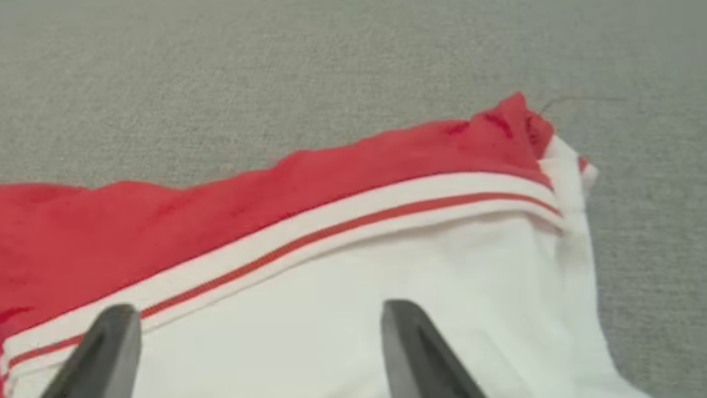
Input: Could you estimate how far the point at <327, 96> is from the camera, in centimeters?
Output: I'd estimate 28.2 cm.
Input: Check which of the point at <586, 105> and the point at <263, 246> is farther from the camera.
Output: The more distant is the point at <586, 105>.
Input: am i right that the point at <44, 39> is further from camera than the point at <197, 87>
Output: Yes.
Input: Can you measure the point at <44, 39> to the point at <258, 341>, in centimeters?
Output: They're about 30.5 cm apart.
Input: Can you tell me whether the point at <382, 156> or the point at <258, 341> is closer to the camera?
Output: Looks like the point at <258, 341>.
